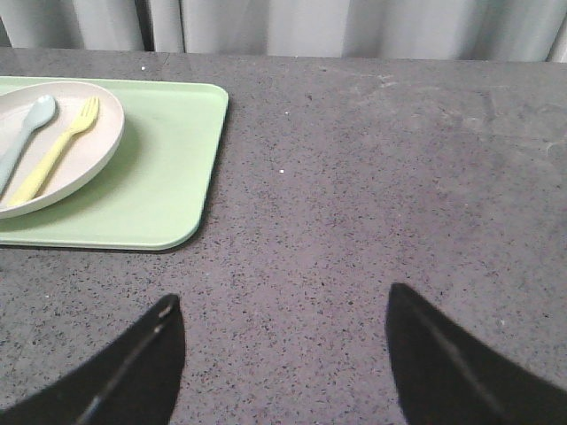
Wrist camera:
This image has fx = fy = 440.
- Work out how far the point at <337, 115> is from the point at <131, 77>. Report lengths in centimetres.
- 28cm
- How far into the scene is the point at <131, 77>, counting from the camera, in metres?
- 0.59m
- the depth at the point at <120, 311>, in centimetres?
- 33cm
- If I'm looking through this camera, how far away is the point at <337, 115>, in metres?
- 0.53m
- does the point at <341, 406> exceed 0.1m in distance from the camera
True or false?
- true
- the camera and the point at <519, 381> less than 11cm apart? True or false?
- true
